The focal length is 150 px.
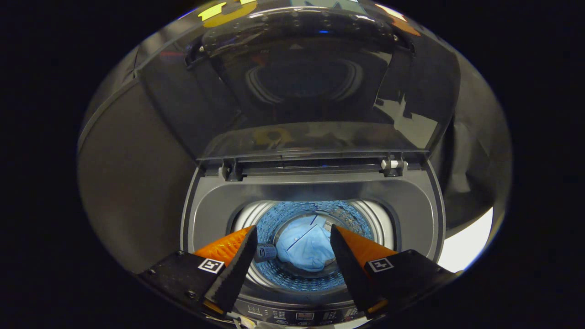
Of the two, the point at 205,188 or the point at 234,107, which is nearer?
the point at 234,107

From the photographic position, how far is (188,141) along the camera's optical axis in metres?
0.182

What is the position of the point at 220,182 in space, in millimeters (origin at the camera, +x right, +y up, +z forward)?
(-110, -19, 197)

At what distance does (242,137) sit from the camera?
0.574ft

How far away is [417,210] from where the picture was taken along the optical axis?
0.143 meters

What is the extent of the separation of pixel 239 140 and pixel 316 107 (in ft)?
0.351

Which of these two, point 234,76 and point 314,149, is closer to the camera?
point 234,76

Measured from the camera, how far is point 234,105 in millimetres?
137

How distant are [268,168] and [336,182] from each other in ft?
0.316

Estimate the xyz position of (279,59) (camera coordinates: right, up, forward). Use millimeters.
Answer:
(-14, 105, 89)

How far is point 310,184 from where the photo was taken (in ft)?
0.615

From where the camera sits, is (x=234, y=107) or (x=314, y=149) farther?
(x=314, y=149)

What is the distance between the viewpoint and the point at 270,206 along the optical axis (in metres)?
0.240

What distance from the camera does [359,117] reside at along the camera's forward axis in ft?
0.437

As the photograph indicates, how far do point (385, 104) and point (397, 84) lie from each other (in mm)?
29

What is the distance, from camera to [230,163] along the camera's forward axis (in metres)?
0.199

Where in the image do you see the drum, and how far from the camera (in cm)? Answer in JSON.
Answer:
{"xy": [273, 219], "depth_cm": 23.2}

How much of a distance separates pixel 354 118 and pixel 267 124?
0.307ft
